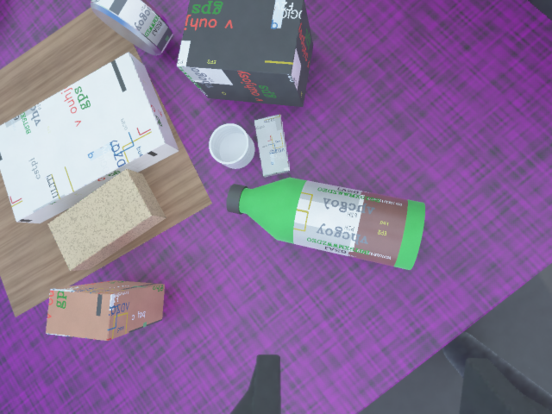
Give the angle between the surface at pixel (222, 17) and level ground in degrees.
0
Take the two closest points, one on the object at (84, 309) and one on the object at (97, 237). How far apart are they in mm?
28
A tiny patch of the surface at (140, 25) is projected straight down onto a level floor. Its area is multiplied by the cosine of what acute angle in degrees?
53
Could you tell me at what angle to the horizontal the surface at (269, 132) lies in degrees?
0
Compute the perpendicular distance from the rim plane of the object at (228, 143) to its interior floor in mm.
25
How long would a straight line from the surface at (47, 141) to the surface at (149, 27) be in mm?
180
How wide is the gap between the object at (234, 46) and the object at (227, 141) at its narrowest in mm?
35
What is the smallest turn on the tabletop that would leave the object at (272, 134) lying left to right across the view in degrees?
81
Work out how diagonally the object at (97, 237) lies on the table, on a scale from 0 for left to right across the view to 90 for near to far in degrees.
32
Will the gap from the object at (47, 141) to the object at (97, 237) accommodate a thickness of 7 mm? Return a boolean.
False
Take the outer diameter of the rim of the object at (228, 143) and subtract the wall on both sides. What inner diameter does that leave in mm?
40
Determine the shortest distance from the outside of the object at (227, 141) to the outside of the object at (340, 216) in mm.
23
